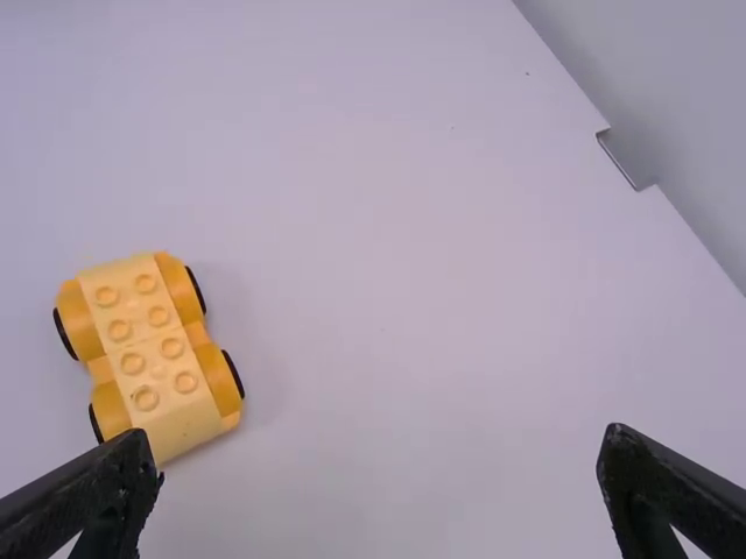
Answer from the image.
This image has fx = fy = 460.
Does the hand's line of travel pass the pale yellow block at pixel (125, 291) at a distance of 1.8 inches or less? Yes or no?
No.
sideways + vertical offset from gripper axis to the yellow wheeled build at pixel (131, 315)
4.1 inches left; 0.9 inches down.
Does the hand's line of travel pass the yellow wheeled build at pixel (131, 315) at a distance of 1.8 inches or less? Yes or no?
No.
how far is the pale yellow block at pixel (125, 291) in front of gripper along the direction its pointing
Approximately 4.0 inches.
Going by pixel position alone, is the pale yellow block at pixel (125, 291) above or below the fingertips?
Above.
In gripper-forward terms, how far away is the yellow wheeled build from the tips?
Approximately 3.8 inches.
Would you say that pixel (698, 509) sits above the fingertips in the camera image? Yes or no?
No.
